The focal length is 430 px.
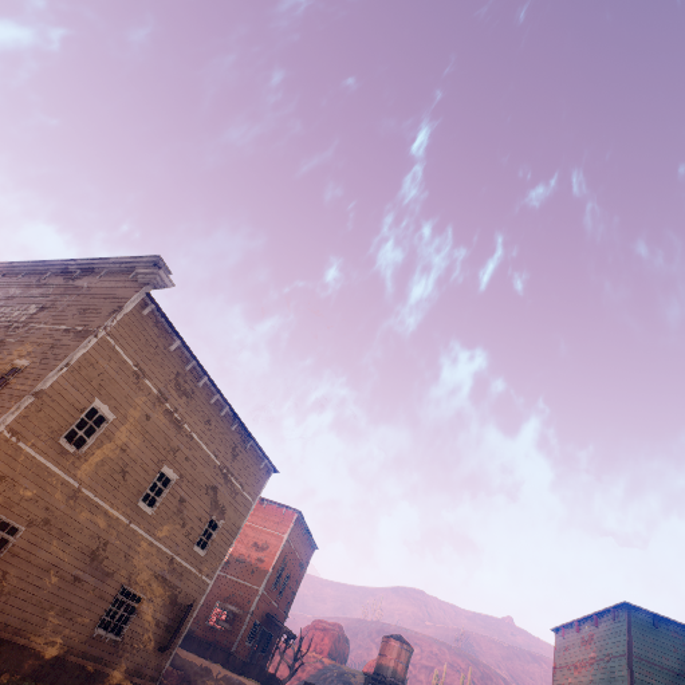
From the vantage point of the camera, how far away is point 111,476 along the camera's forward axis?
49.4 feet

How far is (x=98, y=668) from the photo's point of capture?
14.7m

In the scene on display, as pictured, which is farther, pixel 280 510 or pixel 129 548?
pixel 280 510

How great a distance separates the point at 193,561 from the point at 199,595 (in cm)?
182

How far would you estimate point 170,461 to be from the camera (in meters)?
17.3

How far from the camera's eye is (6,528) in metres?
12.5

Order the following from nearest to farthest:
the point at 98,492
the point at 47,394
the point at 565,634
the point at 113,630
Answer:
the point at 47,394 → the point at 98,492 → the point at 113,630 → the point at 565,634

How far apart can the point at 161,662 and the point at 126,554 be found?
556 centimetres

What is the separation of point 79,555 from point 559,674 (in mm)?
25609

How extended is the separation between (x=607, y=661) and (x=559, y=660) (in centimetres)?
548

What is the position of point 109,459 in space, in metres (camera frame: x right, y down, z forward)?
(-7.99, 4.10, 14.98)

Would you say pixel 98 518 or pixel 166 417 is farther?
pixel 166 417

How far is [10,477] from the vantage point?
12.4 meters

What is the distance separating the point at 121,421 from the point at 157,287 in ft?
16.4

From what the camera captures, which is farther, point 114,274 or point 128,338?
point 114,274

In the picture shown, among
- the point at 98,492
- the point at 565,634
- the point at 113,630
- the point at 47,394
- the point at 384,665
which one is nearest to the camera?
the point at 47,394

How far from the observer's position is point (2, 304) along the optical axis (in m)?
18.9

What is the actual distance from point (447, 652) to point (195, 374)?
263ft

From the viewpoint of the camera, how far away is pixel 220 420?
1965 cm

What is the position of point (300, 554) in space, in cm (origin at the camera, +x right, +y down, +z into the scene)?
(-352, 1851, 3631)

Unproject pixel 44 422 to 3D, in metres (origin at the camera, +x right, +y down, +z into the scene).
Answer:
(-8.86, 2.48, 13.17)

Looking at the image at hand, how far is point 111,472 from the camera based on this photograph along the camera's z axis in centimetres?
1507

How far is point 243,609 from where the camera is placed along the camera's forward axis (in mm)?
29482
